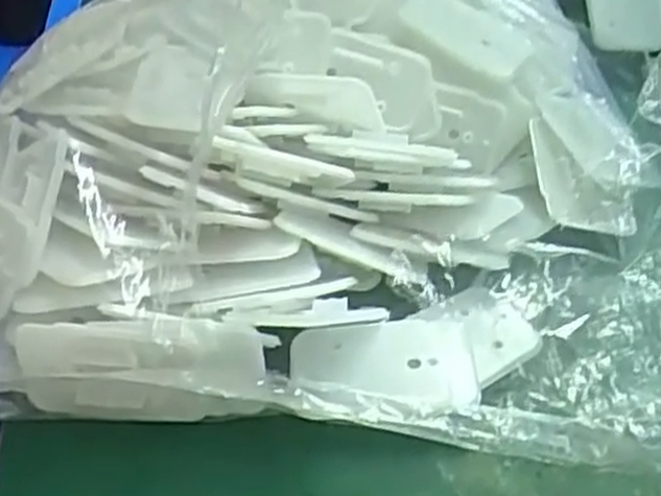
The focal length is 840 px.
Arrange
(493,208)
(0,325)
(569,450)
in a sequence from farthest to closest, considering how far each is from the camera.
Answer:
(493,208), (0,325), (569,450)

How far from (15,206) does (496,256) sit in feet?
0.634

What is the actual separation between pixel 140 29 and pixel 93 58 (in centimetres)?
3.2

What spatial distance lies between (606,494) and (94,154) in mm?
235

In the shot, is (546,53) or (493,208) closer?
(493,208)

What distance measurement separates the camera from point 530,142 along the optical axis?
38.4 centimetres

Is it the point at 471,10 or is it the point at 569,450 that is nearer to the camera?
the point at 569,450

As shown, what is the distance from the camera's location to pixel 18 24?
2.332 ft

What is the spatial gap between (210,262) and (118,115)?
7.6cm

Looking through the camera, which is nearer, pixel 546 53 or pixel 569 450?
pixel 569 450

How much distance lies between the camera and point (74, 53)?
1.180 feet

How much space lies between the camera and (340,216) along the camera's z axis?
1.184 ft

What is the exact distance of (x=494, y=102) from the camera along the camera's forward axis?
1.286 ft

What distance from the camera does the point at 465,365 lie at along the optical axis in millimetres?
311

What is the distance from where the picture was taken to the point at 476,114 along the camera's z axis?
1.284 feet

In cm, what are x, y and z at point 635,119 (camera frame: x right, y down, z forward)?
(12.2, -5.1, 33.5)

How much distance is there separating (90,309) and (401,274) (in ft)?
0.396

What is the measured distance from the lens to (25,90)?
1.180 feet

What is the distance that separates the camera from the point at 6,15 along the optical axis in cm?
70.9

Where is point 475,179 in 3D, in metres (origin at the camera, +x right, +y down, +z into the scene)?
(0.063, -0.030, 0.364)

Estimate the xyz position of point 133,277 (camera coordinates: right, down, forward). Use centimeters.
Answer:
(-7.2, 1.1, 30.2)

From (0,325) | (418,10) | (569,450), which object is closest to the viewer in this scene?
(569,450)

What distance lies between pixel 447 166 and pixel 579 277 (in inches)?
3.15
